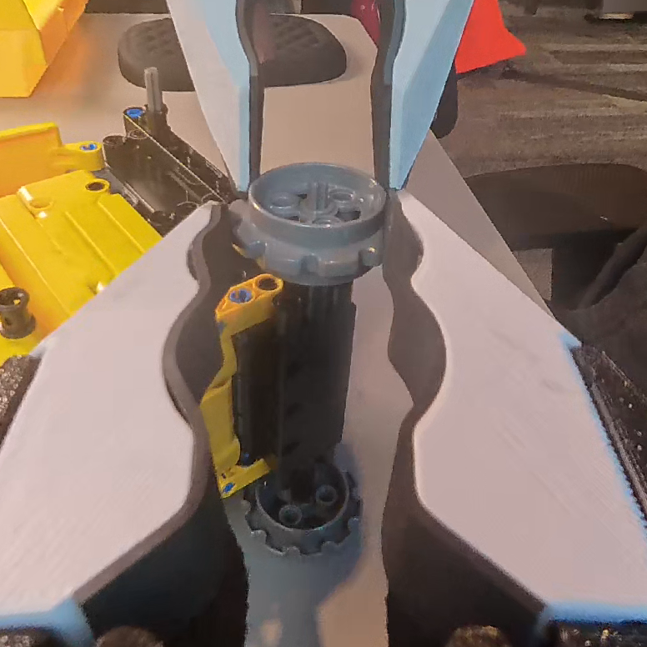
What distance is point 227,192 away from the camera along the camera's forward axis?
7.20 inches

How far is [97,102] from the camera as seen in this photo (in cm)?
48.5

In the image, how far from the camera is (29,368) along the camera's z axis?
0.092 meters

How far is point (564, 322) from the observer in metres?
0.318

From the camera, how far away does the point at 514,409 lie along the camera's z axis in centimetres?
8.7

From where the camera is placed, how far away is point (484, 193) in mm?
526

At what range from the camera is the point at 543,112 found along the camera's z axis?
222.0 centimetres

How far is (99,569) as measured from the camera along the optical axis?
6.7 centimetres
